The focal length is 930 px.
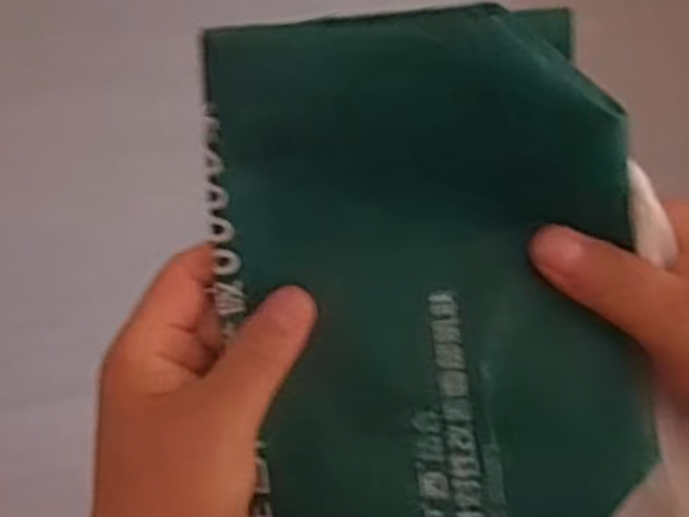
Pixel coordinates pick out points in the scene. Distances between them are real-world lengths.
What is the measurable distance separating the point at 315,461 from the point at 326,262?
0.229 ft

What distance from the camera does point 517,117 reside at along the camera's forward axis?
29.0 cm

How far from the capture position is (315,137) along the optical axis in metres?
0.31

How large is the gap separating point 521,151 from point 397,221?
0.153 feet

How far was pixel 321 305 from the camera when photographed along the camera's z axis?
0.33 m

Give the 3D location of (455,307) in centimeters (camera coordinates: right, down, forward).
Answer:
(3.7, 1.6, 32.1)

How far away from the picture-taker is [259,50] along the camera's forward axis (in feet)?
0.97

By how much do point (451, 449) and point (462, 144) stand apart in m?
0.10

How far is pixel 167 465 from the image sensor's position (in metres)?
0.30

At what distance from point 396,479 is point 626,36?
188.0cm

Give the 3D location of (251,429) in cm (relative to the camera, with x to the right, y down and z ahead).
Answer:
(-3.1, 5.7, 31.2)

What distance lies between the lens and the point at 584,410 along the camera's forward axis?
1.038 feet

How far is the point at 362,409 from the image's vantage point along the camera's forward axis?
32.7cm

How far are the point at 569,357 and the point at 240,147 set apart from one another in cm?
12.9

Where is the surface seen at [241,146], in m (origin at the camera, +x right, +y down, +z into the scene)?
(-0.034, -0.038, 0.308)

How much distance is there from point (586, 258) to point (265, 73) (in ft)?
0.40

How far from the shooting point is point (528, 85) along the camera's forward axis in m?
0.28

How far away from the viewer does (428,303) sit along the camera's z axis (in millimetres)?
322
